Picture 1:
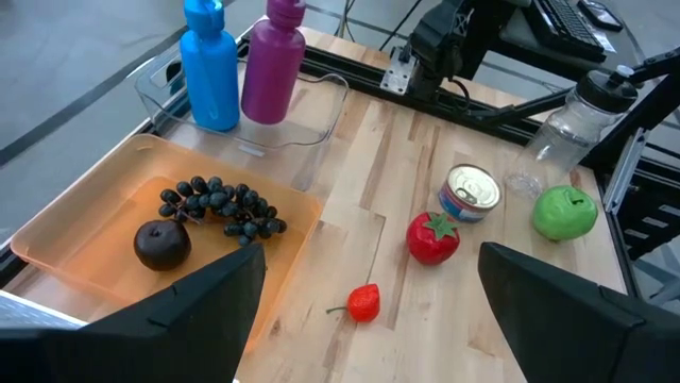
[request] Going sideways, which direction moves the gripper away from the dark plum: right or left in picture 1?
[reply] right
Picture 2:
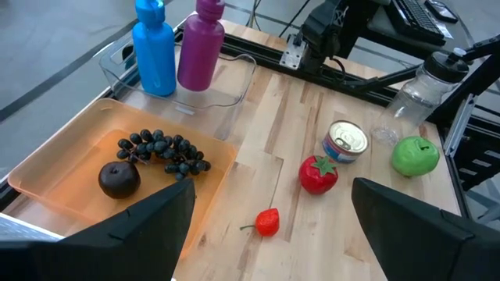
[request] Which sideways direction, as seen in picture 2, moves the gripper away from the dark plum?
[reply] right
